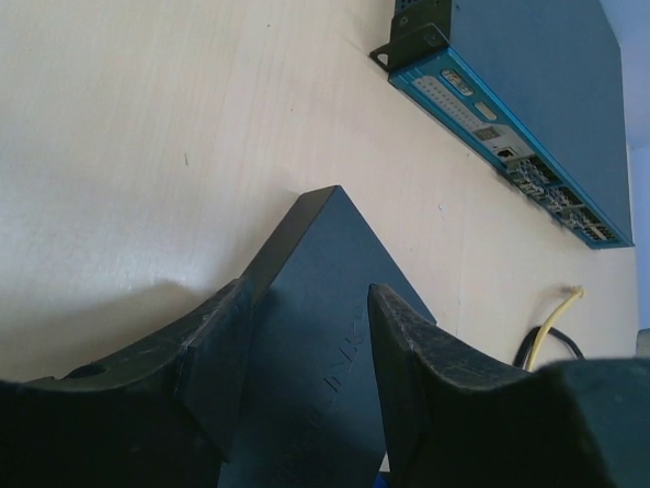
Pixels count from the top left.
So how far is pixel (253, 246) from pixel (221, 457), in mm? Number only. 92
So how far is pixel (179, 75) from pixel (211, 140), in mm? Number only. 27
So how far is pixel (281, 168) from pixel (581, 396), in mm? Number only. 176
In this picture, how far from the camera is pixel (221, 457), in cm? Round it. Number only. 11
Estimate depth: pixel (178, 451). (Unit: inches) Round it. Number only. 3
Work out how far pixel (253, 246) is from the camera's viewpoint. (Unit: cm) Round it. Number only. 18
